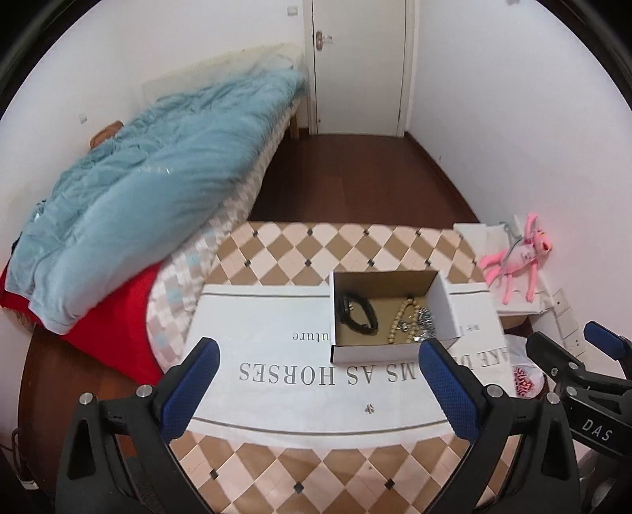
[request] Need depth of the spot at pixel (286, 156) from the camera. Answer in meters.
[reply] Approximately 1.766 m
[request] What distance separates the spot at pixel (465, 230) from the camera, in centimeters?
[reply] Approximately 87.2 cm
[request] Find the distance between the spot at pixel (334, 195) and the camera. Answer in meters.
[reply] Approximately 1.397 m
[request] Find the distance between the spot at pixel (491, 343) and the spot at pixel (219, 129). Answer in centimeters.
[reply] Approximately 83.9 cm
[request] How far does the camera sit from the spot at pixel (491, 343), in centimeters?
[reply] Approximately 34.0 cm
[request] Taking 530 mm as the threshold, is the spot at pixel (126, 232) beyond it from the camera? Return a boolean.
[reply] False
